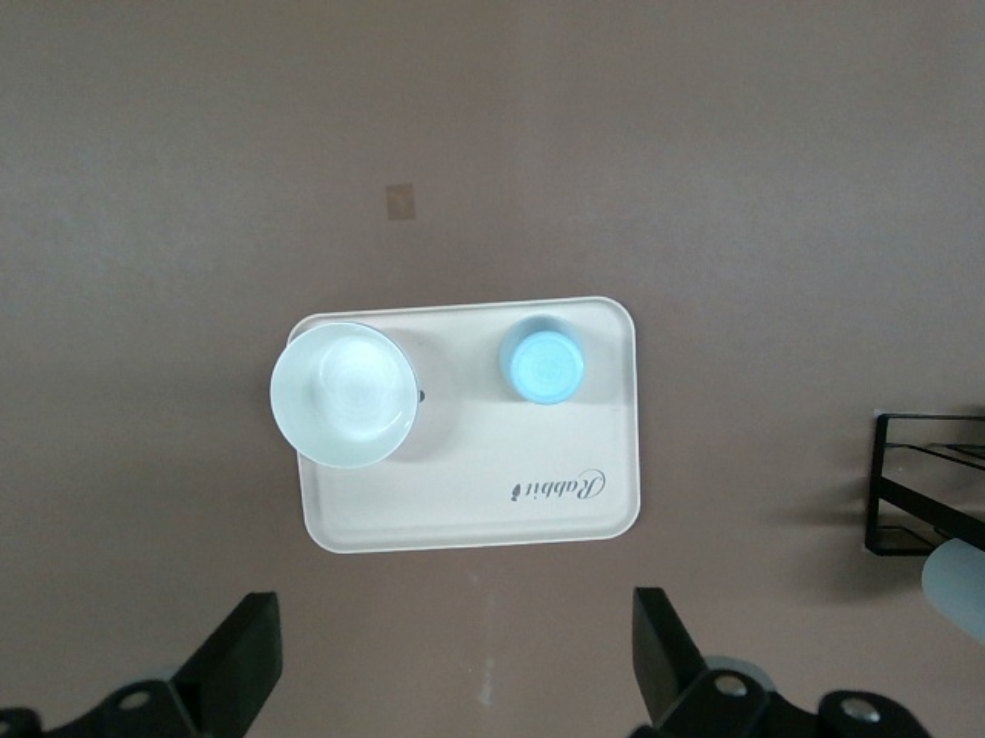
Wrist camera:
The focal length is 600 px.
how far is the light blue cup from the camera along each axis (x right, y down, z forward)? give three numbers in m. (0.032, -0.009, 0.423)
